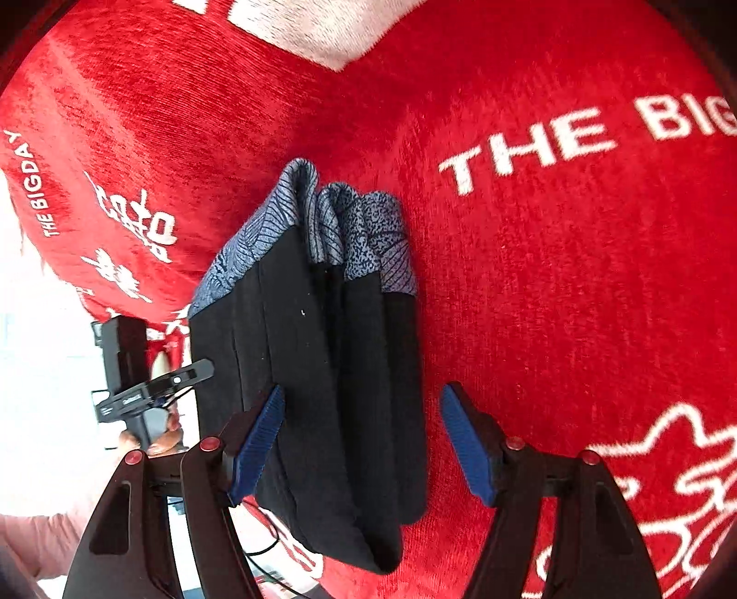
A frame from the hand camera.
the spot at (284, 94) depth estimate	116mm
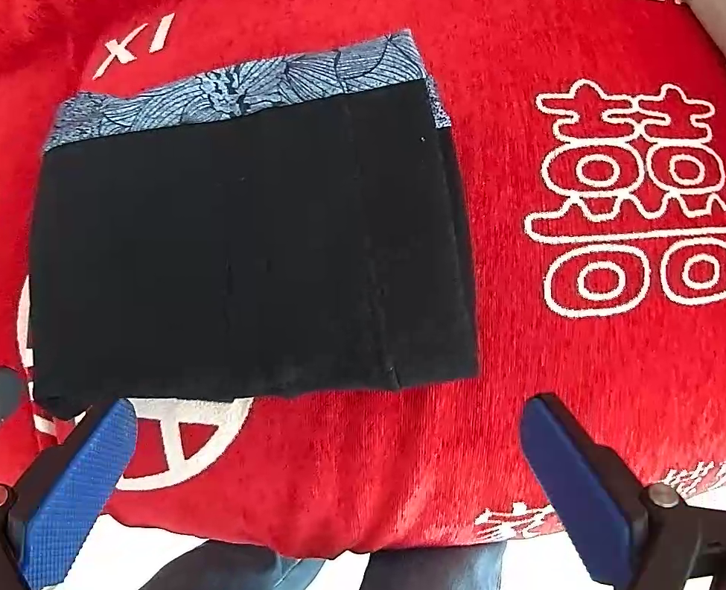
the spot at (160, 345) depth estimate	234mm
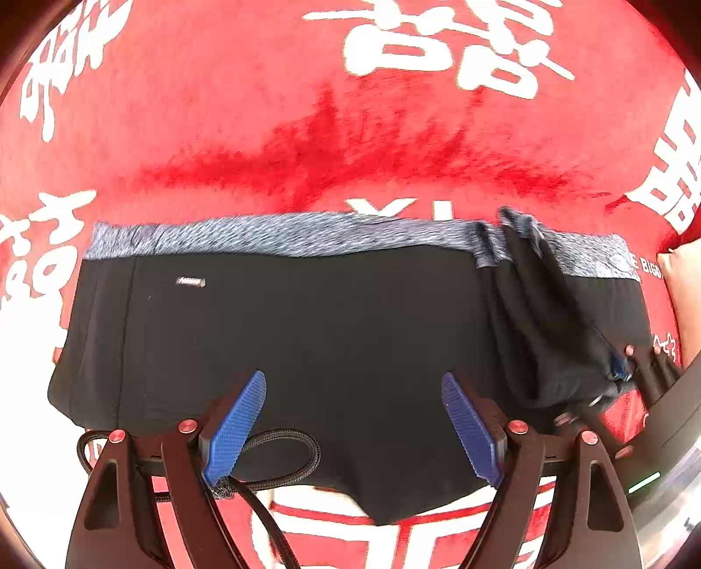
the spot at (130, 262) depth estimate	181mm
